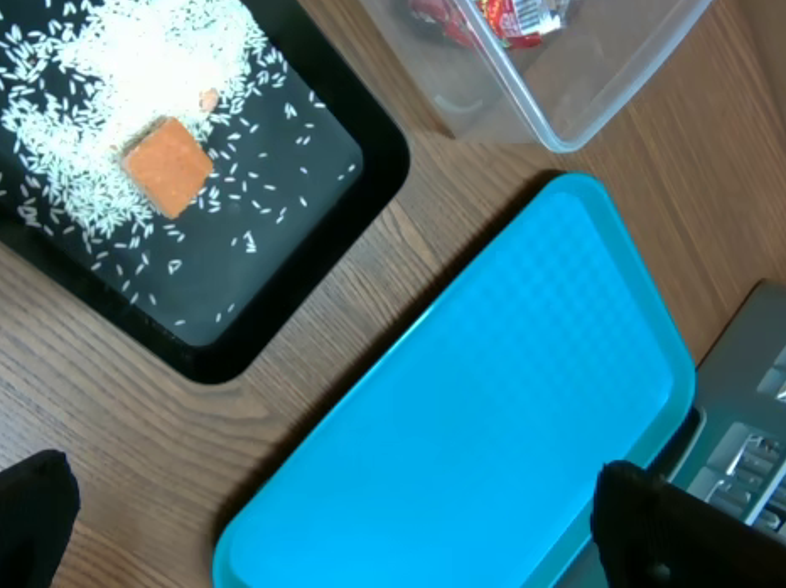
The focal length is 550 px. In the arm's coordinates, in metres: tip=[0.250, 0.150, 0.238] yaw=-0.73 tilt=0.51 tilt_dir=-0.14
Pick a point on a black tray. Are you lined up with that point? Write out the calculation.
Black tray: at (238, 287)
Going straight down, the gripper lands at: (154, 273)
Gap right in the picture ≈ 0.049 m
Gap up in the picture ≈ -0.011 m
Picture right, in the arm's axes = (cos(yaw), sin(yaw)) = (cos(-0.73), sin(-0.73)) = (0.745, -0.667)
Picture up, in the arm's axes = (-sin(yaw), cos(yaw)) = (0.667, 0.745)
Move = gap right × picture right + gap up × picture up = 0.049 × (0.745, -0.667) + (-0.011) × (0.667, 0.745) = (0.029, -0.041) m
Goal = tip + move = (0.250, 0.150) + (0.029, -0.041) = (0.279, 0.109) m
Distance to move = √(0.029² + (-0.041)²) = 0.050 m
Lined up (within 0.02 m)? 0.050 ≥ 0.02, so no
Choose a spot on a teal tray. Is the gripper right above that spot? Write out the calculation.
Teal tray: at (530, 386)
Going straight down, the gripper lands at: (154, 273)
Gap right in the picture ≈ 0.292 m
Gap up in the picture ≈ -0.110 m
Picture right, in the arm's axes = (cos(yaw), sin(yaw)) = (cos(-0.73), sin(-0.73)) = (0.745, -0.667)
Picture up, in the arm's axes = (-sin(yaw), cos(yaw)) = (0.667, 0.745)
Move = gap right × picture right + gap up × picture up = 0.292 × (0.745, -0.667) + (-0.110) × (0.667, 0.745) = (0.144, -0.277) m
Goal = tip + move = (0.250, 0.150) + (0.144, -0.277) = (0.394, -0.127) m
Distance to move = √(0.144² + (-0.277)²) = 0.312 m
Lined up (within 0.02 m)? 0.312 ≥ 0.02, so no
